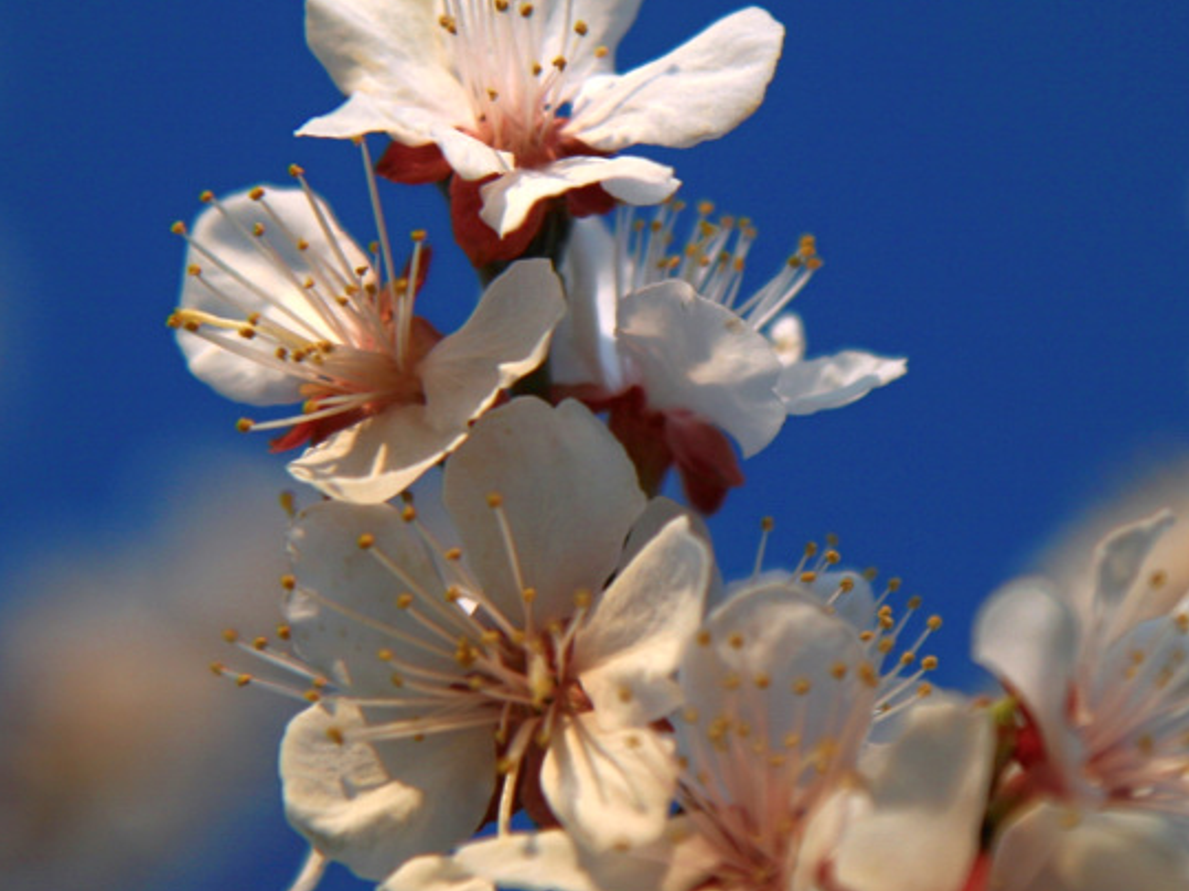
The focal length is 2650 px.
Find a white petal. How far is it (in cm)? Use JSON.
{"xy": [541, 506], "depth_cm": 13.9}
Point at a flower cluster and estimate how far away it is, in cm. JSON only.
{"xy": [629, 614], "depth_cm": 13.6}
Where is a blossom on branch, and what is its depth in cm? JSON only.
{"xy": [488, 653], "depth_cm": 14.1}
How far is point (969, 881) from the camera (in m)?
0.126
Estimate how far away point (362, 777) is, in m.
0.140
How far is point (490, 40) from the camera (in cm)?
15.5
